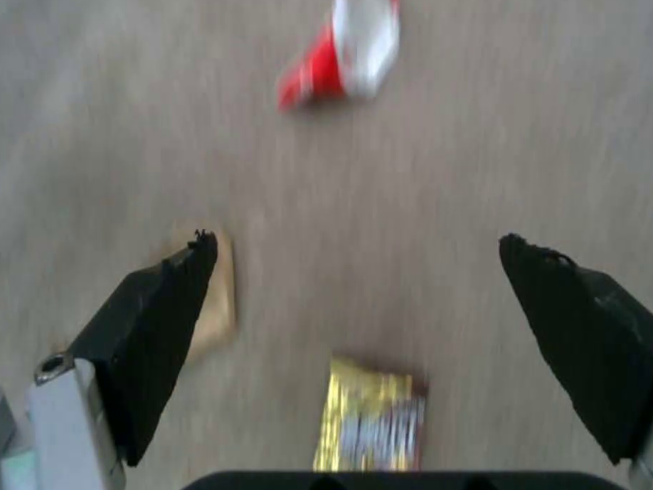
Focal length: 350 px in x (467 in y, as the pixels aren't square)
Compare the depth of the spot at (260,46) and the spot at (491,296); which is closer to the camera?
the spot at (491,296)
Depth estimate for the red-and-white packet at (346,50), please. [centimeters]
34.9 cm
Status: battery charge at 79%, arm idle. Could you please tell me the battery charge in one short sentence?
The battery charge is 79%.
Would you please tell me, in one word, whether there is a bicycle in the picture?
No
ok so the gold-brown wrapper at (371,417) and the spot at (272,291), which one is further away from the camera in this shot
the spot at (272,291)
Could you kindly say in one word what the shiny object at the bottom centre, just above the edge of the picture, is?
Wrapper
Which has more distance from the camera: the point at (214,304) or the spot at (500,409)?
the point at (214,304)
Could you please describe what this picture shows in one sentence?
A gripper with two black fingers is held over a greyish-brown surface with a shiny gold packet, a red-and-white item and a blurry tan object on it.
